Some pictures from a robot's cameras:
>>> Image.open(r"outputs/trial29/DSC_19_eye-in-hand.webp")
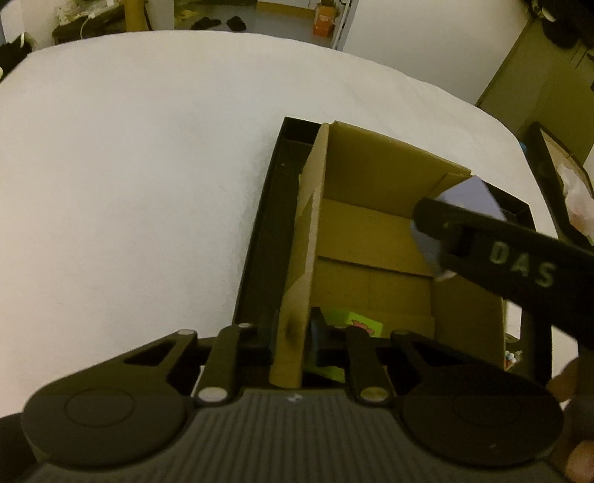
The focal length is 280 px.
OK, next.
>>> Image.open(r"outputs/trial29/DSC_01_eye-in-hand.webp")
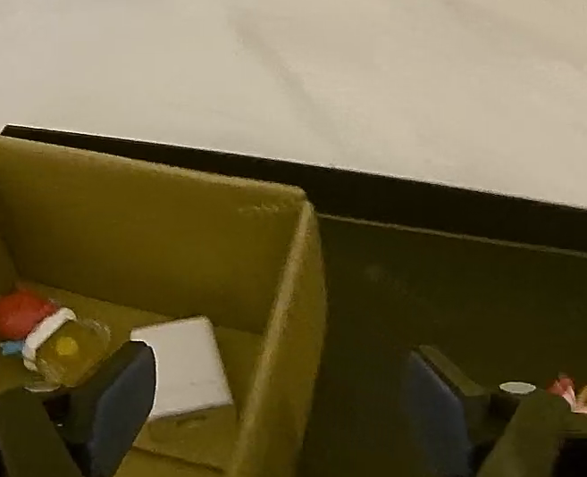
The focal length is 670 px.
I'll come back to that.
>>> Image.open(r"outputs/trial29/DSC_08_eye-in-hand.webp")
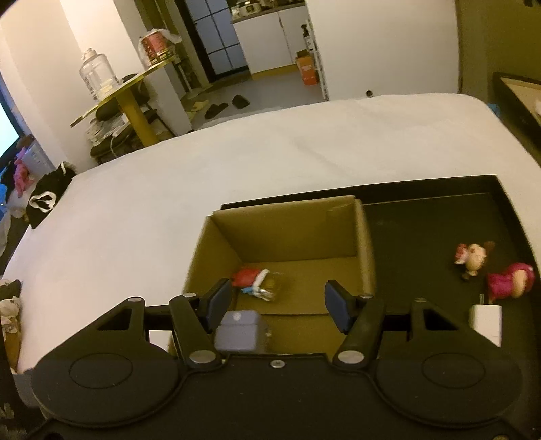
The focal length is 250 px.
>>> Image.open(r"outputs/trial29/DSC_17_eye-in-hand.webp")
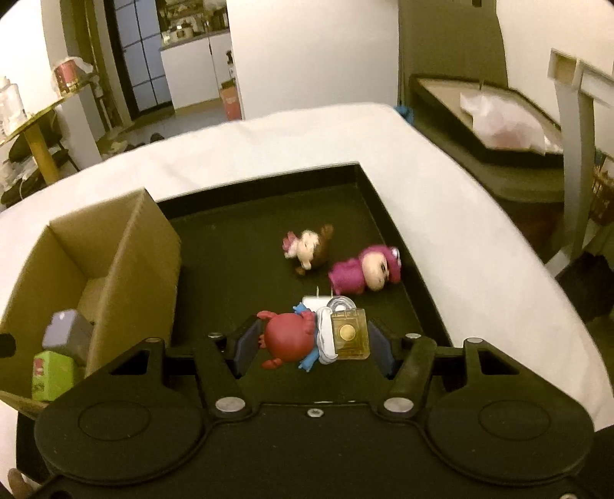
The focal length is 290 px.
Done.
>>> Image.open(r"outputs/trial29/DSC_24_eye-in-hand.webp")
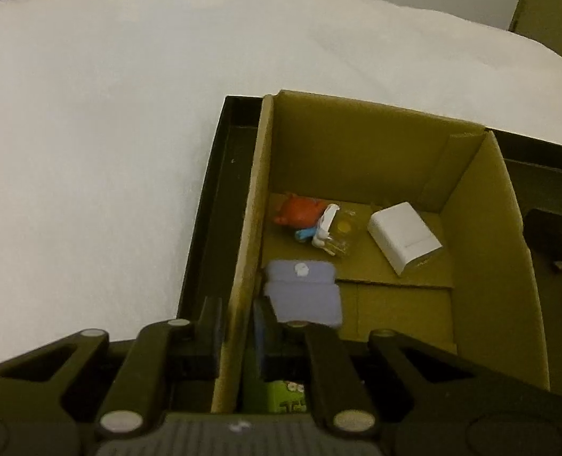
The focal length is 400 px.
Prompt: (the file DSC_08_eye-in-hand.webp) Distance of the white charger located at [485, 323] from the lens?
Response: 6.6 inches.

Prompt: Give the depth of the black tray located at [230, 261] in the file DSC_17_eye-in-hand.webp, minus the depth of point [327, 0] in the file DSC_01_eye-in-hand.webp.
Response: -9.6 inches.

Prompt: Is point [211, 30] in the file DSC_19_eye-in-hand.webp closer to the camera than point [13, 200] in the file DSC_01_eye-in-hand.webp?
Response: No.

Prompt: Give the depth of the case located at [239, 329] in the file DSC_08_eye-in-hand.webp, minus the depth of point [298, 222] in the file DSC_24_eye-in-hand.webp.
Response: -1.5 inches.

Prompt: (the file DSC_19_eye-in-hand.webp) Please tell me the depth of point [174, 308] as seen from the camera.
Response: 8.1 inches.

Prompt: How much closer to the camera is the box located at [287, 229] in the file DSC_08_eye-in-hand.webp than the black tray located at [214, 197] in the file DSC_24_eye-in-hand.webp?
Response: 1.6 inches.

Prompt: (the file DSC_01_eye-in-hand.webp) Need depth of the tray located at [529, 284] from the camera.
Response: 12.8 inches.

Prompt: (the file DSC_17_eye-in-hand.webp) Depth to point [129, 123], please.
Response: 92.8 inches.

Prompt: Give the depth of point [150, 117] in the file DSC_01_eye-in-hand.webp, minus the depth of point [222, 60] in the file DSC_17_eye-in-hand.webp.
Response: -60.7 inches.

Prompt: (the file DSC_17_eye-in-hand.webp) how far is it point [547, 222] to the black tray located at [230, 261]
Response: 24.6 inches.

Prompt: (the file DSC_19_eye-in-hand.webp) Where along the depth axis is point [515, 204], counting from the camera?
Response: 12.7 inches.

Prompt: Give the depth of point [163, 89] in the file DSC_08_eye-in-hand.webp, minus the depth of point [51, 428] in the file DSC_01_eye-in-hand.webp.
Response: 53.6 inches.

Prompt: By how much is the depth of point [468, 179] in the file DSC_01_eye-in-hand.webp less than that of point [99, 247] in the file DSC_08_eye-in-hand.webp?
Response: 2.3 inches.

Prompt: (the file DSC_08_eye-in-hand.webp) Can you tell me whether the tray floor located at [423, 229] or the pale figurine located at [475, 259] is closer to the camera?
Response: The pale figurine.

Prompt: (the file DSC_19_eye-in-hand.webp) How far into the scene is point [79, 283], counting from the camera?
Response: 7.7 inches.

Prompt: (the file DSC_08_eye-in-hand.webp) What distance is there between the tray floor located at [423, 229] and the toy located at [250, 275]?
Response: 8.3 inches.

